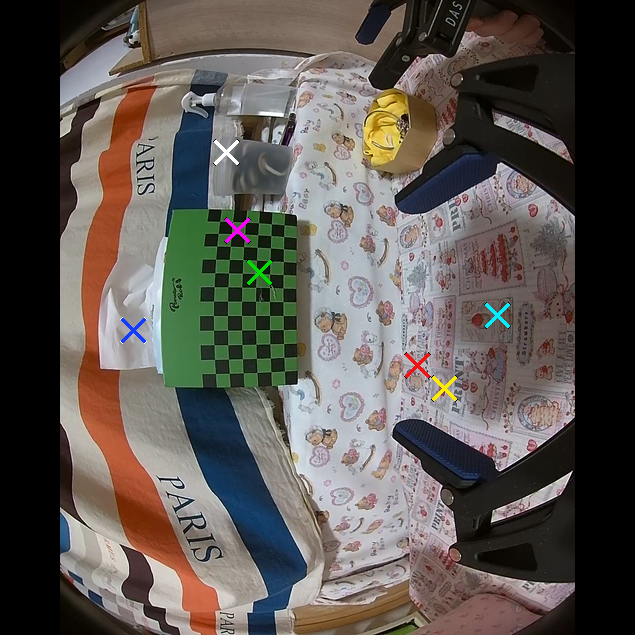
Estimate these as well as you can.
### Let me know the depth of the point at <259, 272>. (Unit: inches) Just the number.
8.7

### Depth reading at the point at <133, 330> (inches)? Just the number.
9.0

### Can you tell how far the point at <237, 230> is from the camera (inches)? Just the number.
8.5

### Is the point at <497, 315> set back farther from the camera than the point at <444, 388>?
no

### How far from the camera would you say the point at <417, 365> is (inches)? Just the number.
10.3

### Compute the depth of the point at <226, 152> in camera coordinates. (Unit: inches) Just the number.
9.6

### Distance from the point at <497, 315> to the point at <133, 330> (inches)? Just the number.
14.8

